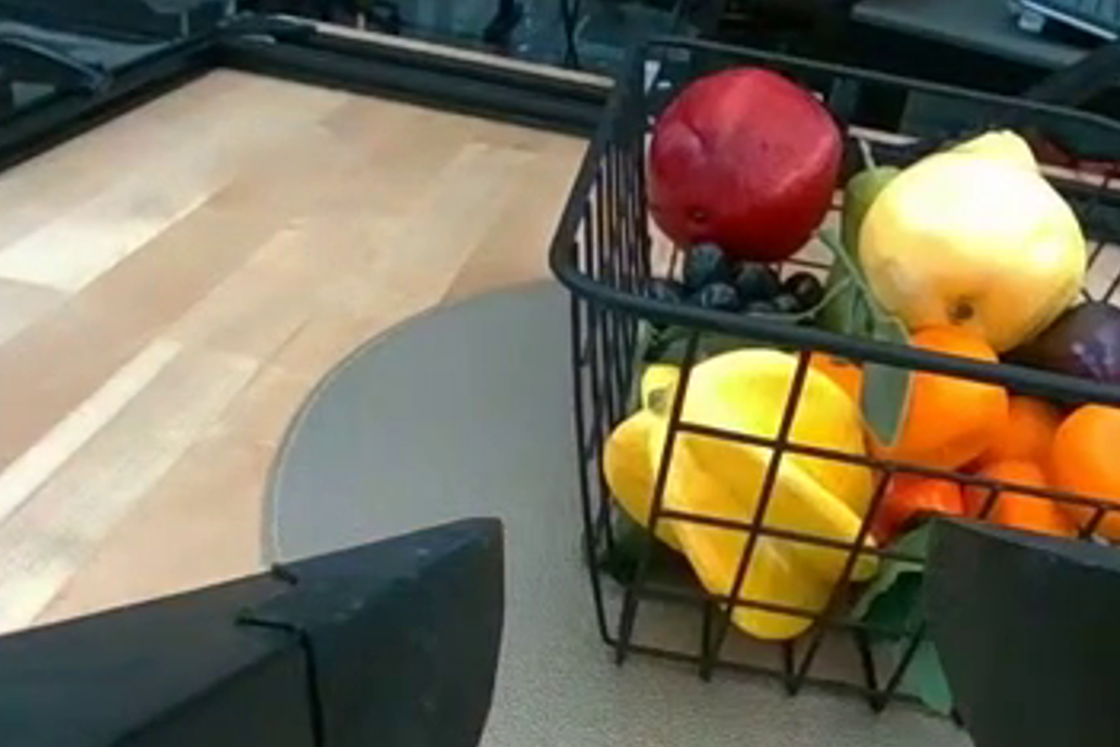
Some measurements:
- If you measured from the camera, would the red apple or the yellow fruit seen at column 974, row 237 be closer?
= yellow fruit
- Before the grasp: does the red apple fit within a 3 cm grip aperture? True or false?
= false
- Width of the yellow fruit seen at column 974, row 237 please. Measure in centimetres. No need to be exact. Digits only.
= 7
